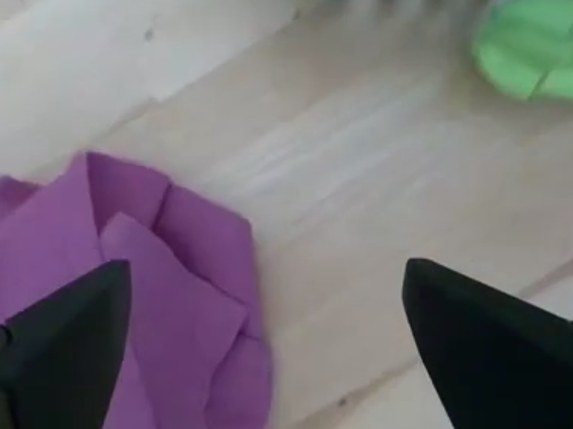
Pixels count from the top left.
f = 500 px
1. Were the green ball dragged directly away from the gripper, would it drift left or right in this view?
right
2. If a crop mistakenly cut the green ball out of the photo, which half was kept, left or right?
left
